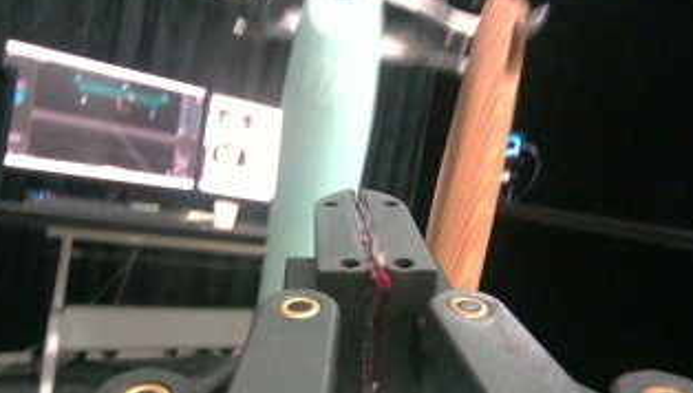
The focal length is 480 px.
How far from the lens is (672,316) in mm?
1158

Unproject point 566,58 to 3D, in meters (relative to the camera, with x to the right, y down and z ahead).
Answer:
(0.634, -0.399, 1.457)

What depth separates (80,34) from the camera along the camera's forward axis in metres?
1.741

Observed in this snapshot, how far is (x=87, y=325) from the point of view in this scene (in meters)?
1.512

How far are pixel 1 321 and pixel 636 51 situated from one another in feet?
7.436

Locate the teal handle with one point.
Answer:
[323,85]

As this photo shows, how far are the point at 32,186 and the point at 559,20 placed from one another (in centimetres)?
171.3

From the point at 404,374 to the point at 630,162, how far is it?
4.606 ft

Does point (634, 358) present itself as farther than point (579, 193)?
No

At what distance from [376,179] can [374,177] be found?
0.018 meters

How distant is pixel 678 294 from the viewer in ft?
3.779

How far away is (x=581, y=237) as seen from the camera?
4.400 ft

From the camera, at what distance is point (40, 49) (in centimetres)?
131.5

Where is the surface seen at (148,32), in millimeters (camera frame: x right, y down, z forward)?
(-789, -654, 1877)

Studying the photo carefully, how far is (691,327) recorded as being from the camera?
1.125 m

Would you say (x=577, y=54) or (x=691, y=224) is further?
(x=577, y=54)

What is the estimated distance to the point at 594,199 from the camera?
1.353m
